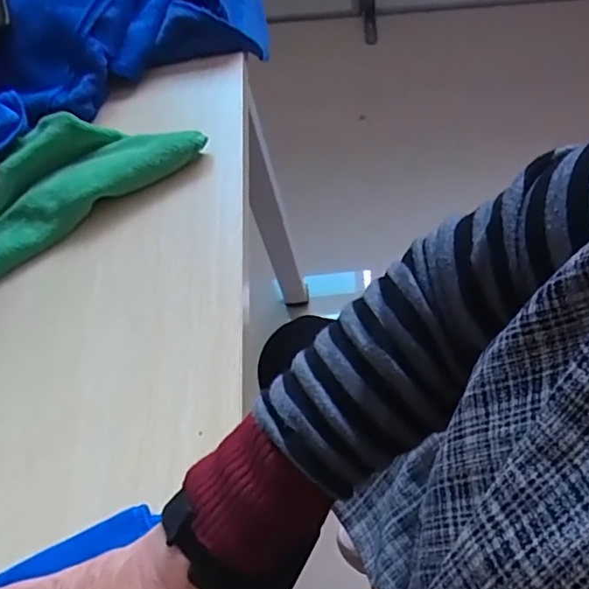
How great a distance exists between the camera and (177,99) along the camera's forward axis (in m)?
0.627

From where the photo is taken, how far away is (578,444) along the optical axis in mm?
170

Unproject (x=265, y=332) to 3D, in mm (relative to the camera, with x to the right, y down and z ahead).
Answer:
(-64, 96, 1461)

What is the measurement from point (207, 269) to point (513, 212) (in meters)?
0.300

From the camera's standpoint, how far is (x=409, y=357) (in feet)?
0.944

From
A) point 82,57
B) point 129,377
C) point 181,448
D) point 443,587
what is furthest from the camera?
point 82,57

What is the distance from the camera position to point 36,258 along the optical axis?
0.534 m

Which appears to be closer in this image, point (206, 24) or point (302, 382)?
point (302, 382)

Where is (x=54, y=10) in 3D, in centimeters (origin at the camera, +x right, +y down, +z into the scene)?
(-23.4, -28.2, 63.3)

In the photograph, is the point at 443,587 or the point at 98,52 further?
the point at 98,52

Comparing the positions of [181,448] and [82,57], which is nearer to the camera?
[181,448]

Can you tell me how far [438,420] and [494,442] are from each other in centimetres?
9.7

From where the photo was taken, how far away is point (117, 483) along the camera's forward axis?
1.371 ft

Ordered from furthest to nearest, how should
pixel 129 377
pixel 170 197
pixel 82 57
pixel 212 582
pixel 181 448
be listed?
pixel 82 57 > pixel 170 197 > pixel 129 377 > pixel 181 448 > pixel 212 582

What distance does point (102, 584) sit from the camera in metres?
0.330

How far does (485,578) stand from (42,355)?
400mm

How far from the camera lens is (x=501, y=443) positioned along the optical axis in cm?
20.4

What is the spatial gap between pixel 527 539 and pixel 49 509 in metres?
0.349

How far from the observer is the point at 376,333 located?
0.291 m

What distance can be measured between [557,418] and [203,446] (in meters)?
0.289

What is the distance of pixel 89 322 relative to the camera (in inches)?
19.57

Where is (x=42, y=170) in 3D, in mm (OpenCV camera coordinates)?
(-220, -109, 560)

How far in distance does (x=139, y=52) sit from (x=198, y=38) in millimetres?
63
